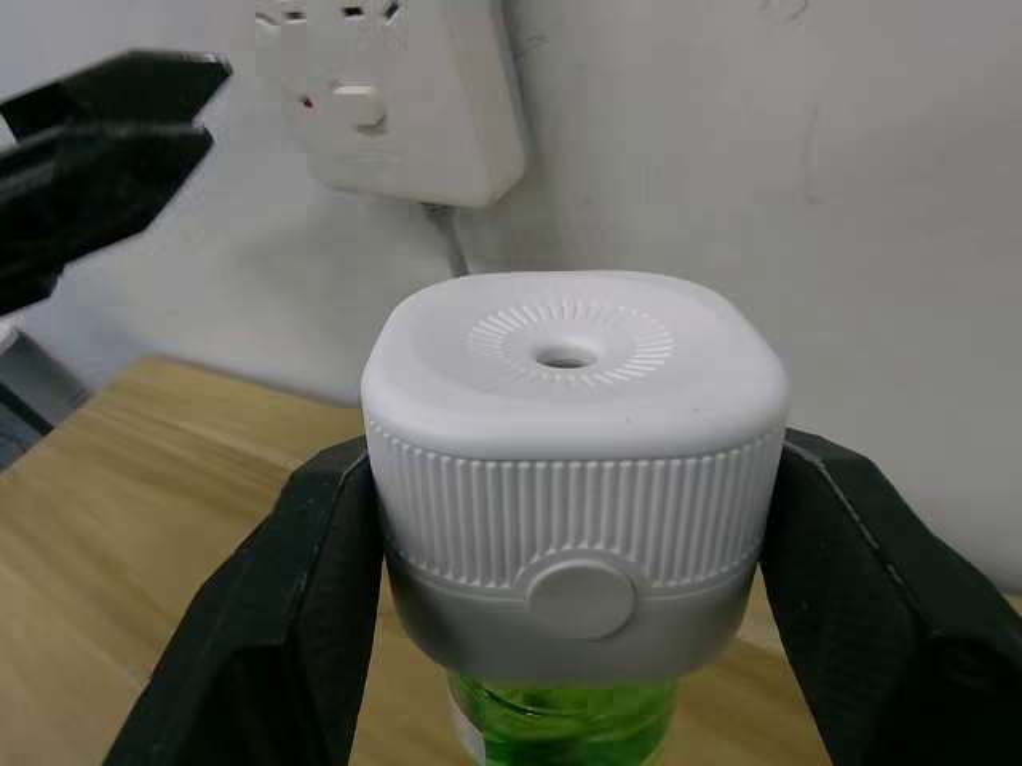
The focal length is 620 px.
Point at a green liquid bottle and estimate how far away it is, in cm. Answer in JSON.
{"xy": [561, 718], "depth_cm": 8.7}
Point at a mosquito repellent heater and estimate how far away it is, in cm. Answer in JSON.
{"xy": [574, 479], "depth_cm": 6.7}
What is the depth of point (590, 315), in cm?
10.0
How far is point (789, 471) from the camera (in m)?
0.082
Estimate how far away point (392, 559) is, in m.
0.084
